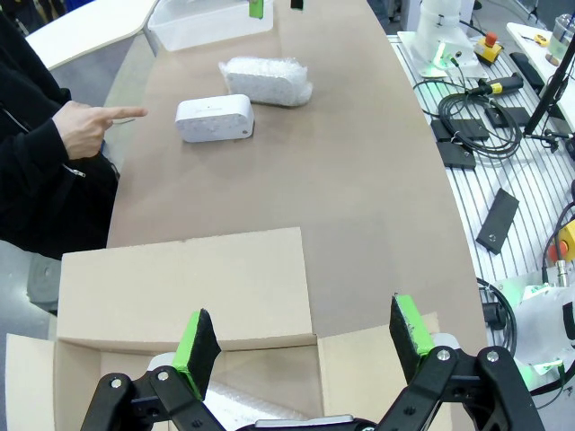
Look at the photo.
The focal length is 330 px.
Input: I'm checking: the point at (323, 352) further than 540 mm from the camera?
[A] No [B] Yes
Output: [A] No
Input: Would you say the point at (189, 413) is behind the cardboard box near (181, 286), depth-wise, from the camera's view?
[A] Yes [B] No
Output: [B] No
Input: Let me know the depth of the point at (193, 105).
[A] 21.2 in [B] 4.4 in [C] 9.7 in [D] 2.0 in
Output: [A] 21.2 in
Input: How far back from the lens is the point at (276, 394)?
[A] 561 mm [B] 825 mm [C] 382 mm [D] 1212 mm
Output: [C] 382 mm
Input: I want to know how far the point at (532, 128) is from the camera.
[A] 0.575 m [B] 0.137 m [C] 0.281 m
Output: [A] 0.575 m
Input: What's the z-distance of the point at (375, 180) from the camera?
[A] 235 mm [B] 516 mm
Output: [B] 516 mm
